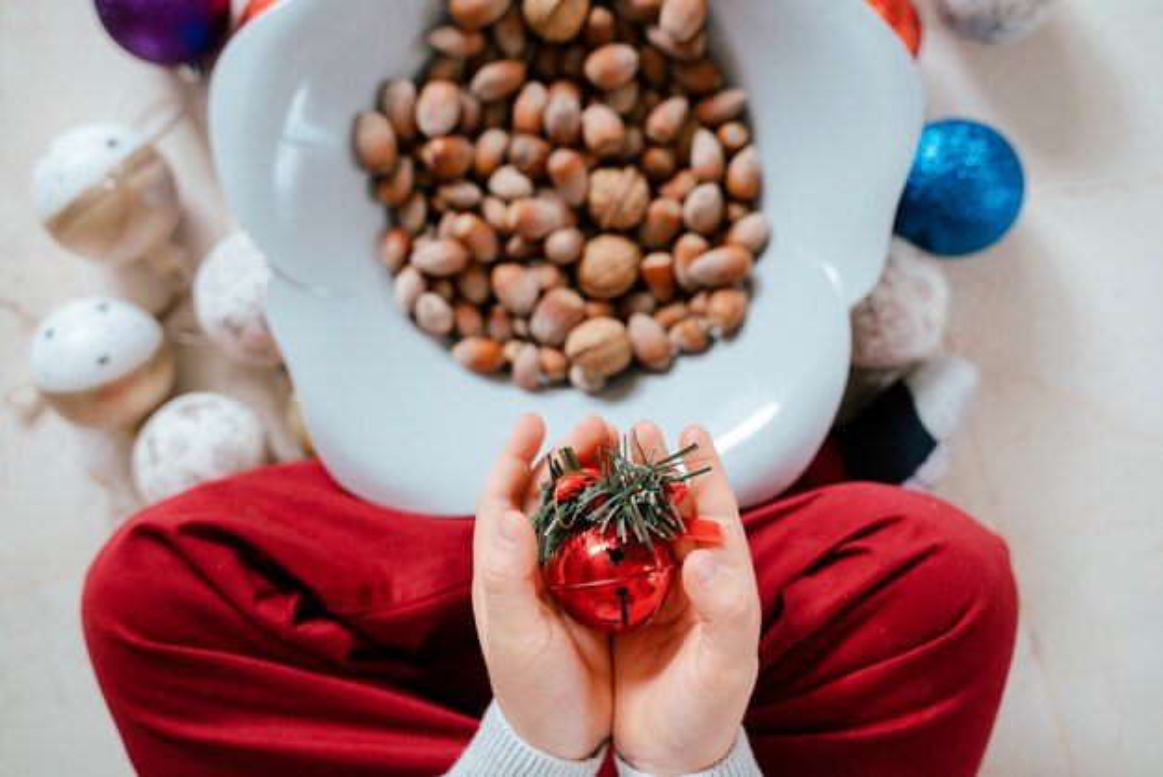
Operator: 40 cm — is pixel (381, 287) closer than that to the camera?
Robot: no
